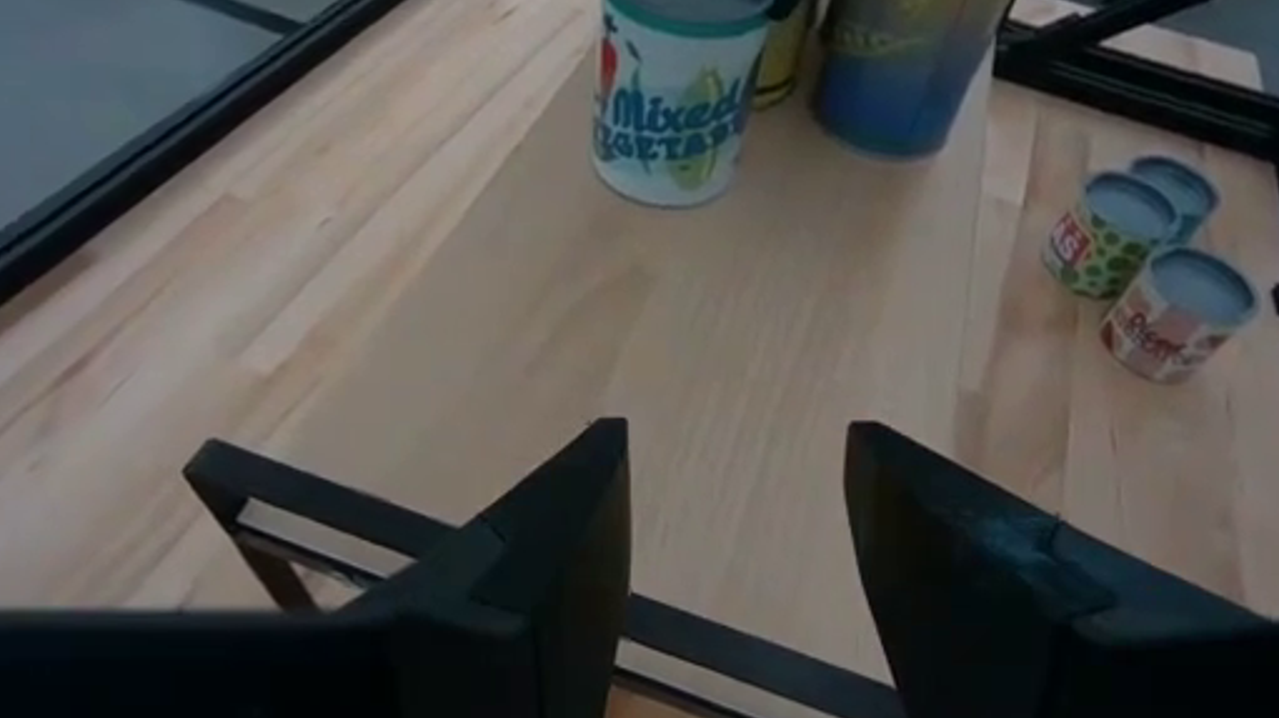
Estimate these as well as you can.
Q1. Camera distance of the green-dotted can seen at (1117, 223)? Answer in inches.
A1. Around 19.9 inches.

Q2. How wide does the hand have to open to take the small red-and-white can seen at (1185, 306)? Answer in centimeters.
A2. Around 5.9 centimeters.

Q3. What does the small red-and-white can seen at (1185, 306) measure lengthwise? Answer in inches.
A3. Around 3.3 inches.

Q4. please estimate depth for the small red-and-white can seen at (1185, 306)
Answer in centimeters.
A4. Around 46.5 centimeters.

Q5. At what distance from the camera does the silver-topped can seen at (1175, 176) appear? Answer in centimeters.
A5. Around 58.4 centimeters.

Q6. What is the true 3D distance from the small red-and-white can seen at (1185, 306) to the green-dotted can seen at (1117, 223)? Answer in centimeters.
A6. Around 6.9 centimeters.

